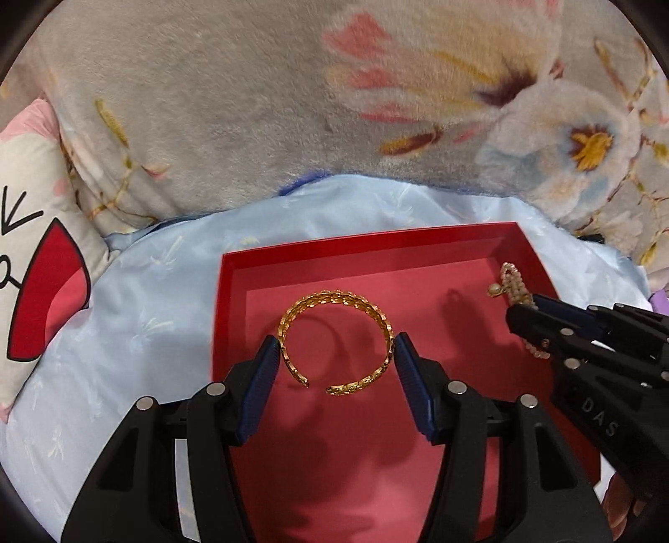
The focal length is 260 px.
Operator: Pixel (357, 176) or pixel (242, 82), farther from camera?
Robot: Pixel (357, 176).
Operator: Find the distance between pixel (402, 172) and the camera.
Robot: Around 8.8 inches.
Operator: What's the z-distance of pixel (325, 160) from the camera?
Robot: Around 8.8 inches.
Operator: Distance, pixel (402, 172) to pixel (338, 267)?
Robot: Around 4.4 inches.
